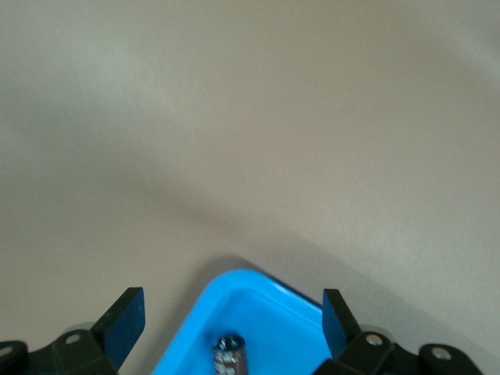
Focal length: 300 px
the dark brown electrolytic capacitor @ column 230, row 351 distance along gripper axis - 3.1 inches
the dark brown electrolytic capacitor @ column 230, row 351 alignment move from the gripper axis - 0.3 inches left, 3.1 inches down
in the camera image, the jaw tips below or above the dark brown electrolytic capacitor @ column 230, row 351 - above
